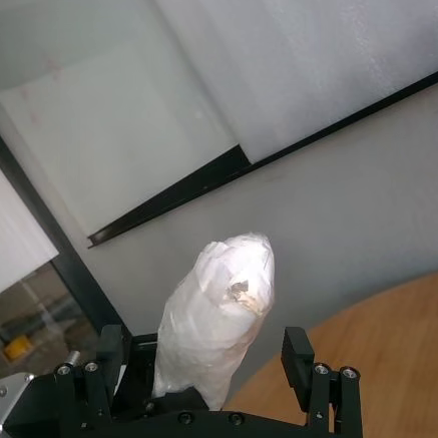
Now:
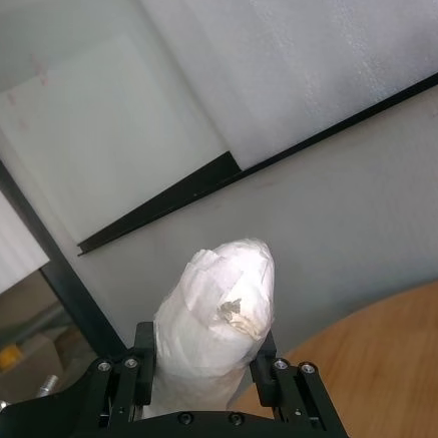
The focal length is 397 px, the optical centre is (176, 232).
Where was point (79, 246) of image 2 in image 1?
[89, 238]
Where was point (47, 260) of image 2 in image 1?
[57, 252]
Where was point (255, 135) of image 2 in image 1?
[264, 129]
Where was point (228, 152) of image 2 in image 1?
[237, 146]
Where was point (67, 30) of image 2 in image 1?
[80, 26]
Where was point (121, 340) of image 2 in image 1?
[129, 330]
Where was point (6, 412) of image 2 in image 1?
[35, 382]
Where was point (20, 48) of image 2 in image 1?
[33, 43]
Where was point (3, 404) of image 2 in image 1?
[31, 376]
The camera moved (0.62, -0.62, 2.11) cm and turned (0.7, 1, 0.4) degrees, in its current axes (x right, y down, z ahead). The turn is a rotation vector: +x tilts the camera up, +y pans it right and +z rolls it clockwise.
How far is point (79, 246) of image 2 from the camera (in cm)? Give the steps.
In image 1: (89, 238)
Lens distortion: small
With the camera's turn undone = (89, 238) rotated by (-0.7, -1, -0.4) degrees = (82, 244)
Disparity in x = 82 - 79 = 3 px, too small to triangulate
Depth ~ 186.9 cm
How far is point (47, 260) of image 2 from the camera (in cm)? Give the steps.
In image 1: (57, 252)
Lens distortion: small
With the camera's turn undone = (57, 252) rotated by (-0.7, -1, -0.4) degrees = (49, 258)
Disparity in x = 49 - 47 = 2 px, too small to triangulate
Depth ~ 214.0 cm
